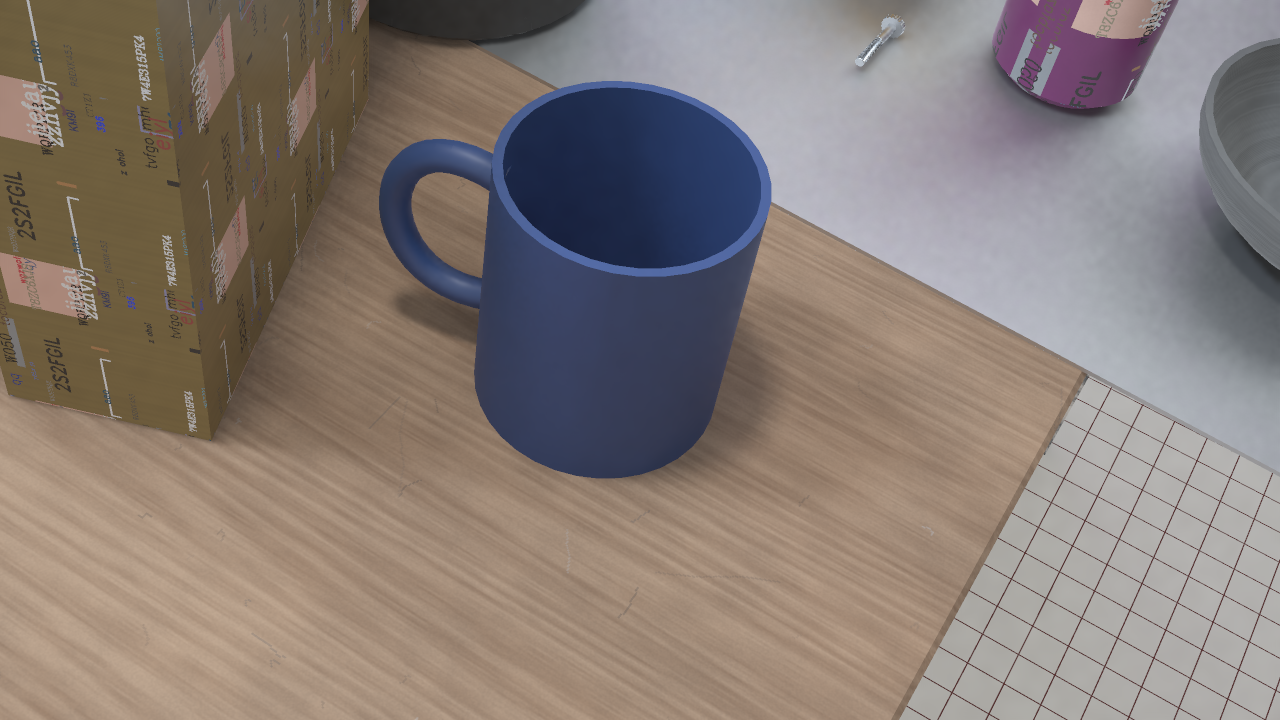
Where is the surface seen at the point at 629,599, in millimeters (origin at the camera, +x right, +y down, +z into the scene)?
(-3, 70, 449)

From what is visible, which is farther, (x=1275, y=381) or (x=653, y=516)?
(x=1275, y=381)

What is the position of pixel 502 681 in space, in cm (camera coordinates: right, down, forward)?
(-3.8, 8.9, 42.6)

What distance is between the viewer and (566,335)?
42.8cm

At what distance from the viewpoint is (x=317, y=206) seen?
1.736ft

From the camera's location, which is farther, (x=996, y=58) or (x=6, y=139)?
(x=996, y=58)

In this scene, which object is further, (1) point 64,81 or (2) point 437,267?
(2) point 437,267

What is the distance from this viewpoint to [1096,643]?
149.1 centimetres

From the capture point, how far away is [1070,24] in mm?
588

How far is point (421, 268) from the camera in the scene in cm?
48.1

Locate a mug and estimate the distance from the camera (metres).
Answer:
[577,320], 0.422 metres

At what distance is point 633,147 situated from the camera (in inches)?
18.57

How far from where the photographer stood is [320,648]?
42.5 centimetres

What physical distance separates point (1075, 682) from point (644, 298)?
3.838 feet

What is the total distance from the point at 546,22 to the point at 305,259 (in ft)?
0.50

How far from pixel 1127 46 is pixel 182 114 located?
375 mm

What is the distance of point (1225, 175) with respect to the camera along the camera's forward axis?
0.55 metres

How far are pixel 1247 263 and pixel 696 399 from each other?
244 mm
